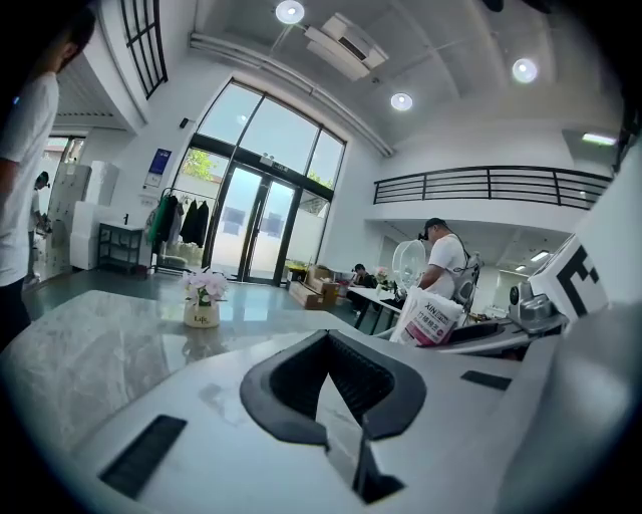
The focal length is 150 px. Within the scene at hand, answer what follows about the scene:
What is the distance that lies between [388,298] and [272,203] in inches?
112.72

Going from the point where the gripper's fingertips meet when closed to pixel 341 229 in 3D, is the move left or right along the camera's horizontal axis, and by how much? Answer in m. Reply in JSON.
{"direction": "right", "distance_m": 0.433}

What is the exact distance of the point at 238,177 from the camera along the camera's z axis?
2563mm

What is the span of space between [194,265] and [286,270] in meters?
1.930

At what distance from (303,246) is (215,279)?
127.62 inches

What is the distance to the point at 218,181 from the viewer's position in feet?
7.708

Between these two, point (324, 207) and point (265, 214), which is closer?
point (265, 214)

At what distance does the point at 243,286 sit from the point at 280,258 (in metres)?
0.988

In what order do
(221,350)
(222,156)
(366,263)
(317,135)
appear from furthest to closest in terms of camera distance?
(366,263) → (317,135) → (222,156) → (221,350)

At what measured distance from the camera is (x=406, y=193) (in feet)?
11.562

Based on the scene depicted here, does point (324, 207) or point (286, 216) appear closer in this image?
point (286, 216)

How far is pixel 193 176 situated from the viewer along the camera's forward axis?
2.063m

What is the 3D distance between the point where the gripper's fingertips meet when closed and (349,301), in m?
3.532

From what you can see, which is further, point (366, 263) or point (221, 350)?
point (366, 263)

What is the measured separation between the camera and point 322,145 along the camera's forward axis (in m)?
3.517

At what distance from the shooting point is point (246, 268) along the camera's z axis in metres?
2.922

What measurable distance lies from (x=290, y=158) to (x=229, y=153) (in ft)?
4.386

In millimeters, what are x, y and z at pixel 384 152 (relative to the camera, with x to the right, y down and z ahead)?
(1876, -3266, 4025)

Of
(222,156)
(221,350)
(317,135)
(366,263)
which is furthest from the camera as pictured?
(366,263)

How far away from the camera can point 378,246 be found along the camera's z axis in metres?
4.903

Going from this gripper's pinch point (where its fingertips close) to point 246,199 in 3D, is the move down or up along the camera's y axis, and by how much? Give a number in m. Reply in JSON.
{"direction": "up", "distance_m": 1.195}

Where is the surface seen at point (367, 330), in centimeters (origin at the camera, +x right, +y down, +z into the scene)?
(71.9, 124.8, 234.6)

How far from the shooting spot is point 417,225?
4.142 meters

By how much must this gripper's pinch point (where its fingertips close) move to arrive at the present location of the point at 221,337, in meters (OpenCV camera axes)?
(-0.323, 0.195, 0.267)

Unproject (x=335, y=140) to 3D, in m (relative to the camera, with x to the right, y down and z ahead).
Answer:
(0.311, -3.330, 3.717)

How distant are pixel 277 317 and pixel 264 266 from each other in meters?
2.746

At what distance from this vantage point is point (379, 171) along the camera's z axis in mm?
4363
